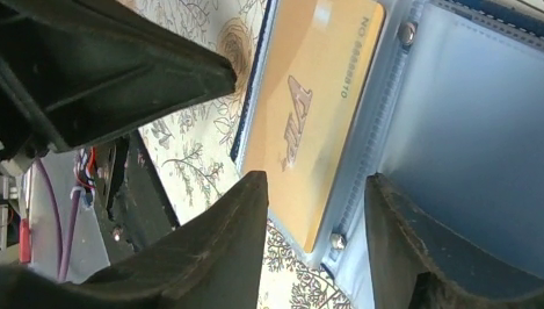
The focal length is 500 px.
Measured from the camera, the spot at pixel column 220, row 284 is 0.083 m away.
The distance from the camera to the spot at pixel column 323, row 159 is 0.160 m.
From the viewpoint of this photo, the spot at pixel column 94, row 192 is 0.481 m away.
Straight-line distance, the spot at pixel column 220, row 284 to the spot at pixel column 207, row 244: 0.010 m.
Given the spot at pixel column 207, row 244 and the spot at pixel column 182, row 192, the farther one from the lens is the spot at pixel column 182, row 192.
